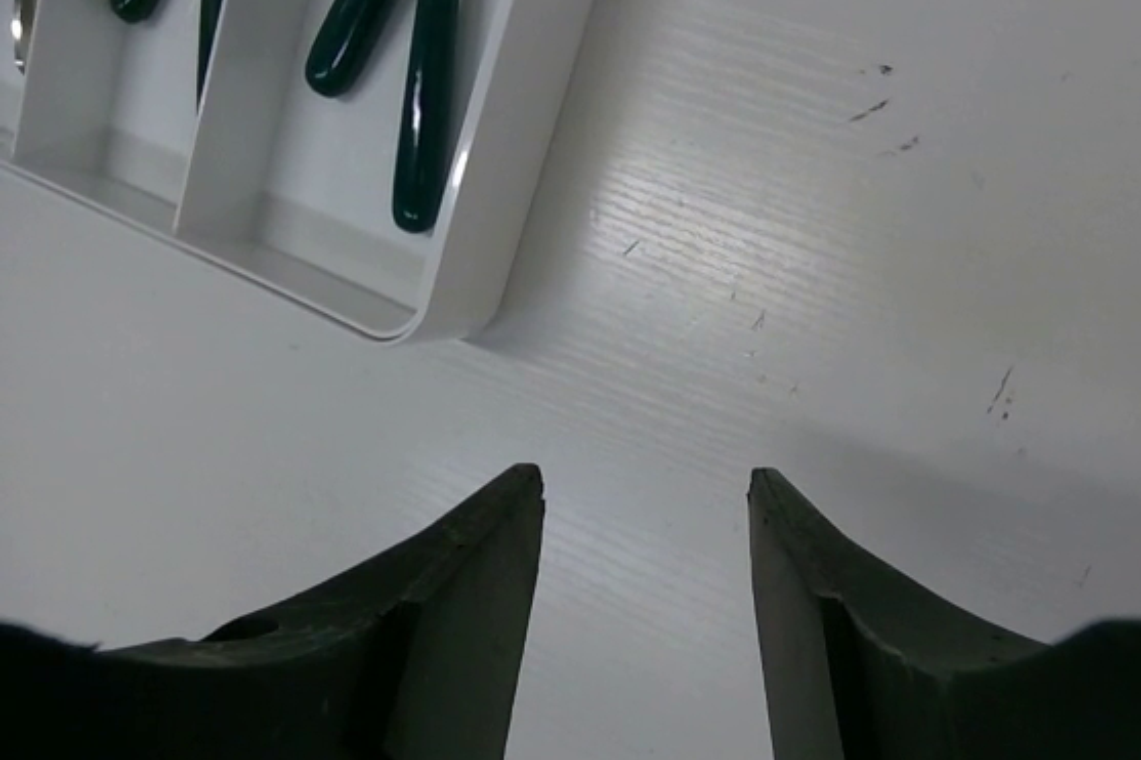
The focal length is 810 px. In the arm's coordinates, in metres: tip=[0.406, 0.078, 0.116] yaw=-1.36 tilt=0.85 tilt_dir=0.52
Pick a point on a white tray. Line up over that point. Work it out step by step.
White tray: pixel (267, 183)
Where the gripper would land: (766, 421)
Offset right in the image ≈ -0.184 m
Offset up in the image ≈ 0.080 m
Image right, in the arm's axes = (cos(yaw), sin(yaw)) = (cos(-1.36), sin(-1.36)) = (0.209, -0.978)
Image up, in the arm's axes = (-sin(yaw), cos(yaw)) = (0.978, 0.209)
Move = offset right * image right + offset up * image up = -0.184 * (0.209, -0.978) + 0.080 * (0.978, 0.209) = (0.040, 0.197) m
Target = tip + move = (0.406, 0.078) + (0.040, 0.197) = (0.446, 0.275) m
Distance to move = sqrt(0.040^2 + 0.197^2) = 0.201 m
Already lined up (within 0.02 m)? 0.201 >= 0.02, so no
